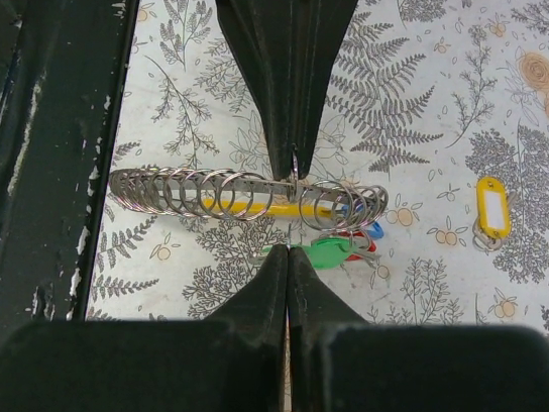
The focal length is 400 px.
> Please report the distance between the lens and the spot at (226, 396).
~0.035 m.
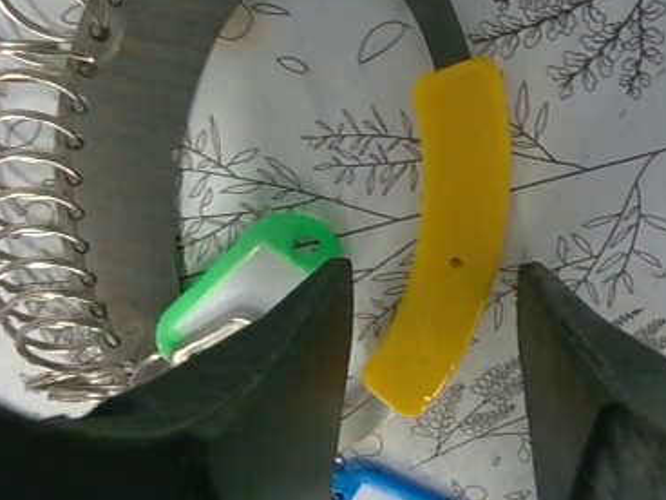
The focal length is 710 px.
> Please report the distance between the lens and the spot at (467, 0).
~0.125 m.
